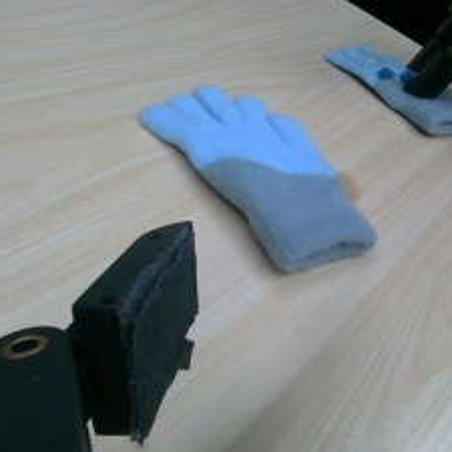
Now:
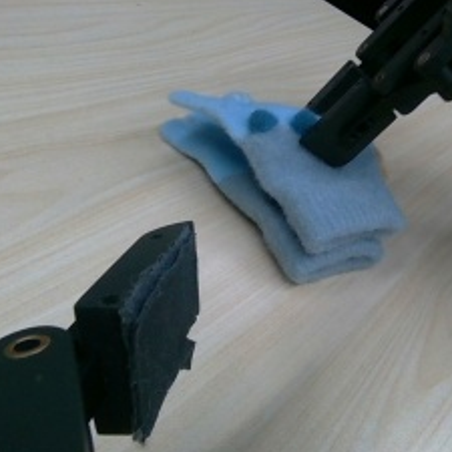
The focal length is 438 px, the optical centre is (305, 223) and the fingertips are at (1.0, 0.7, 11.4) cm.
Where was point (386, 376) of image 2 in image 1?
[380, 369]
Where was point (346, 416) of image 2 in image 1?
[338, 412]
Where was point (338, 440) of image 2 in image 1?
[330, 438]
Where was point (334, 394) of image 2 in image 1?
[326, 389]
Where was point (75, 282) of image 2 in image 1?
[48, 278]
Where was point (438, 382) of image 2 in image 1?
[435, 373]
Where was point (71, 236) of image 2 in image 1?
[43, 229]
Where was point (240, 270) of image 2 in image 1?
[226, 259]
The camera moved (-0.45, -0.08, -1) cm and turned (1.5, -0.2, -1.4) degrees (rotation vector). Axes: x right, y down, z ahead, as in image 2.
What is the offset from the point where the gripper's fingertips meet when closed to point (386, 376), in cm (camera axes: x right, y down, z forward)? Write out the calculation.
In image 1: (380, 369)
Lens distortion: small
Without the rotation = (380, 369) rotated by (-1.5, 0.2, 1.4) degrees = (379, 384)
Shift in y = 384 − 376 = 8 px, too small to triangulate
Depth by eye ≈ 17.9 cm
Right of the camera = (x − centre x) × depth / focal length = (386 − 305) × 17.9 / 438 = 3.3 cm
Down from the camera = (y − centre y) × depth / focal length = (376 − 223) × 17.9 / 438 = 6.3 cm
Offset = (right, down, depth) − fingertips = (3.3, 6.3, 17.9) − (1.0, 0.7, 11.4) = (2.3, 5.6, 6.5) cm
Between the fingers? no
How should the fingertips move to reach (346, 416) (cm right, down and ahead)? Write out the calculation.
In image 1: (338, 412)
Lens distortion: small
Without the rotation = (338, 412) rotated by (-1.5, 0.2, 1.4) degrees = (335, 427)
Shift in x = 335 − 346 = -11 px
Pixels from centre = 335 − 305 = 30 px
Depth = (focal length × move right − pixels from centre × move ahead) / shift = (438 × (-0.45) − 30 × (-1)) / (-11) = (-197.1 − (-30)) / (-11) = -167.1 / (-11) = 15.2 cm
Right of the camera = (x − centre x) × depth / focal length = (346 − 305) × 15.2 / 438 = 1.4 cm
Down from the camera = (y − centre y) × depth / focal length = (416 − 223) × 15.2 / 438 = 6.7 cm
Offset = (right, down, depth) − fingertips = (1.4, 6.7, 15.2) − (1.0, 0.7, 11.4) = (0.4, 6.0, 3.8) cm
Between the fingers? no
